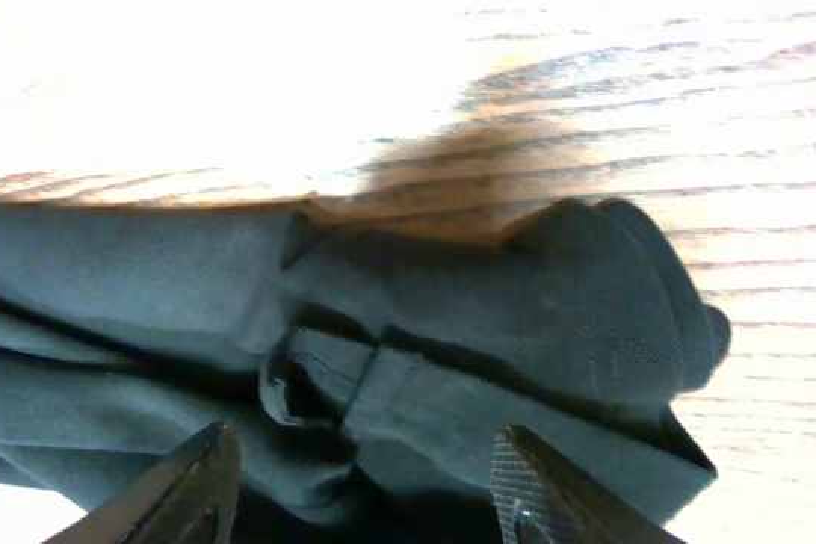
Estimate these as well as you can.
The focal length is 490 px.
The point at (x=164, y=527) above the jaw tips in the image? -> no
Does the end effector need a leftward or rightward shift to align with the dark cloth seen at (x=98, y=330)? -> left
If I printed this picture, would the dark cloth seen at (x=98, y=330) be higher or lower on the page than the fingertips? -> higher
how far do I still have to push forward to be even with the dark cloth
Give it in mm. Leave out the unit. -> 73
